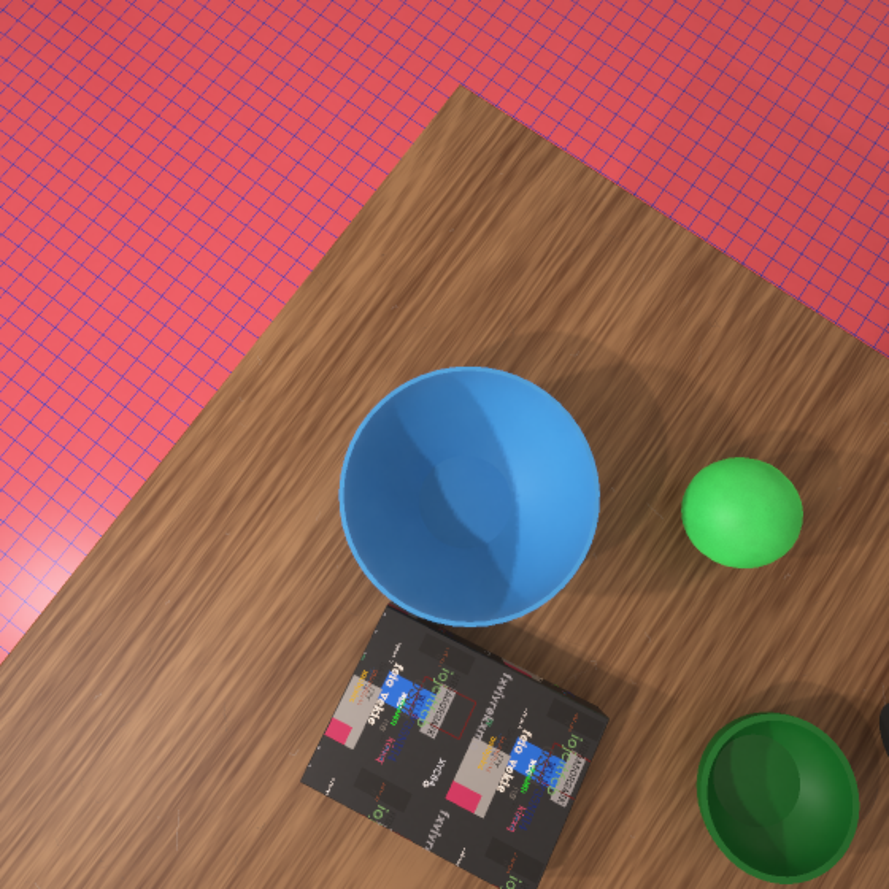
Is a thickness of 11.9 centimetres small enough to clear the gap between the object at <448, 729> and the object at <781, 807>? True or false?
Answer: False
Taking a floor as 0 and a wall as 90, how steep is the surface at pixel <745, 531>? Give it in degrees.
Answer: 30
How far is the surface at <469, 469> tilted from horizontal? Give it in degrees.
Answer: 0
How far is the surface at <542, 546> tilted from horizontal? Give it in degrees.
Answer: 53
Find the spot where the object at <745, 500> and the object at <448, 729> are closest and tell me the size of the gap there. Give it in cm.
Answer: 11.2
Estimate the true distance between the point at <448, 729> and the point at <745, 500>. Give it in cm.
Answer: 21.3
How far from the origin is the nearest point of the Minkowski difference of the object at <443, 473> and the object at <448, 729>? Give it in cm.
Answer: 1.6
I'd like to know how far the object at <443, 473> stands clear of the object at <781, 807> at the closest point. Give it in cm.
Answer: 13.1
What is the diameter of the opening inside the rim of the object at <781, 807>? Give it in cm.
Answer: 8.2
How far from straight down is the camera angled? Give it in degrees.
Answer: 9
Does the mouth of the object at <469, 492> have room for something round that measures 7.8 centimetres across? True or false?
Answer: True
